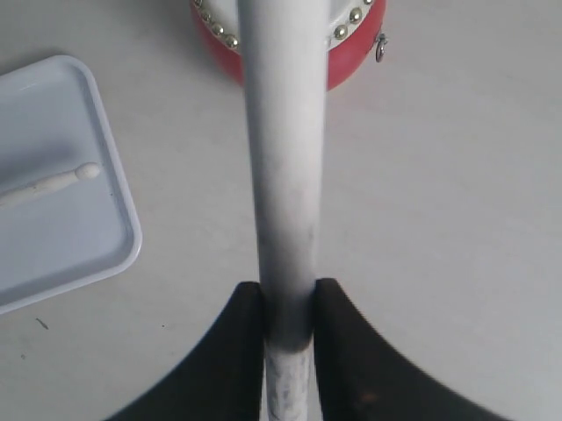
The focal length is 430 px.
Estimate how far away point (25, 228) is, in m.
0.38
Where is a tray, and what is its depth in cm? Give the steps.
Position in the image: (52, 238)
Endpoints: (71, 57), (71, 289)
Apparent size = 289 - 57 = 232 px
Real size ≈ 19.9 cm
Depth = focal length * real size / apparent size = 430 * 19.9 / 232 = 36.9 cm
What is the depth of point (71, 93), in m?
0.38
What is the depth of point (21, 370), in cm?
37.3
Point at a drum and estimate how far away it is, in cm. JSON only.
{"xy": [351, 66], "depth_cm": 30.8}
